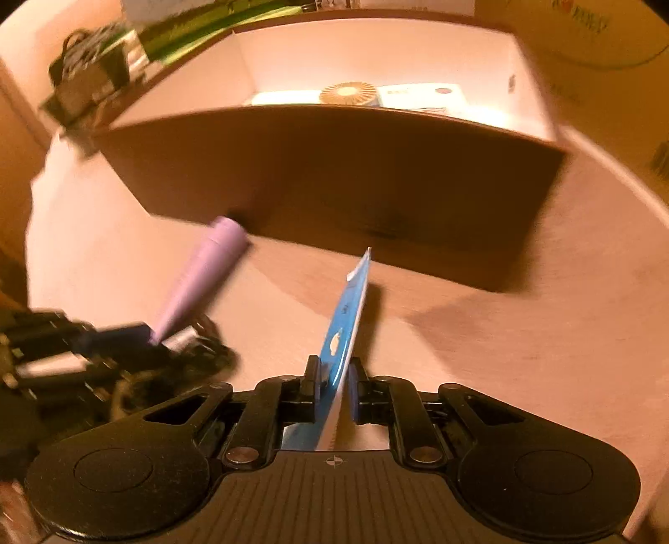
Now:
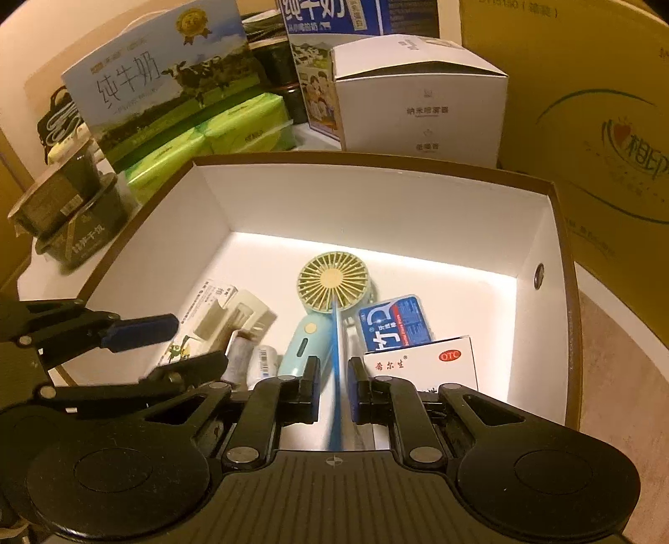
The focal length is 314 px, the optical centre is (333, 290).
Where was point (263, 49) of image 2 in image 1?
out of view
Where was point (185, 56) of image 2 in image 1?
out of view
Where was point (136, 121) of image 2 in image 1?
[174, 20]
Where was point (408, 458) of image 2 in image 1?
on the gripper
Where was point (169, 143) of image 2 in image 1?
[200, 39]
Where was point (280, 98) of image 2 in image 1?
[299, 8]
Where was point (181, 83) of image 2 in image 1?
out of view
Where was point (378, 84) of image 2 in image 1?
out of view
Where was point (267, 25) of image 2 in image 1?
out of view
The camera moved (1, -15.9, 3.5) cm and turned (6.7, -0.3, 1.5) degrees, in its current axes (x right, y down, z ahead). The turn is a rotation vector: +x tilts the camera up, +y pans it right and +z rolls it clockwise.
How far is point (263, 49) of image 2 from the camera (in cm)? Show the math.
Match in image 1: out of view, so can't triangulate
Estimated depth ≈ 38.7 cm
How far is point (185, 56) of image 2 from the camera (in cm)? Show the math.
Match in image 1: out of view, so can't triangulate
Estimated depth ≈ 31.6 cm
